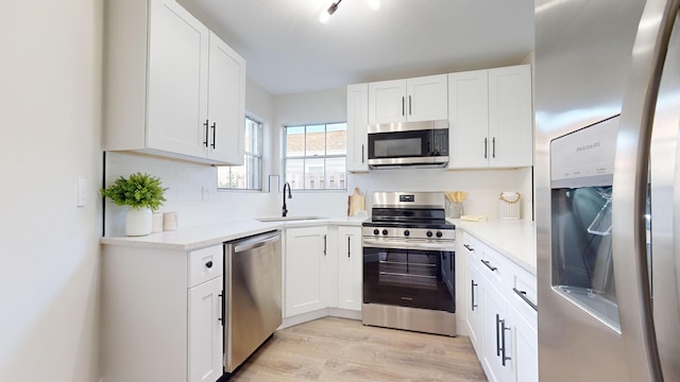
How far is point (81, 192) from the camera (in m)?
1.42
